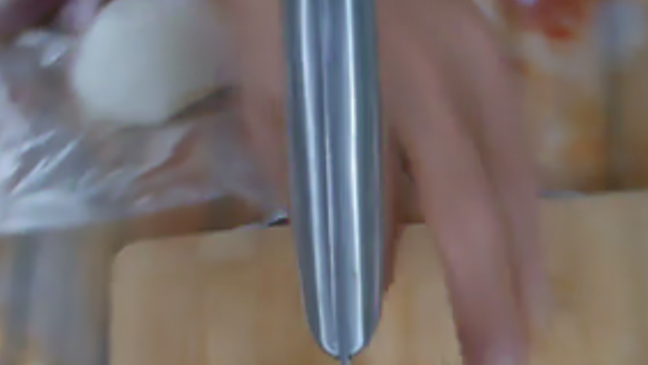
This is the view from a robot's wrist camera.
### What's the distance to the surface at x=44, y=182 from the camera position?
A. 22 centimetres
B. 5 centimetres
C. 11 centimetres
D. 44 centimetres
D.

### Report the depth value at the surface at x=286, y=269.
A. 40 centimetres
B. 81 centimetres
A.

### Is the surface at x=224, y=159 in excess of 20 centimetres from the lens?
A. No
B. Yes
B.

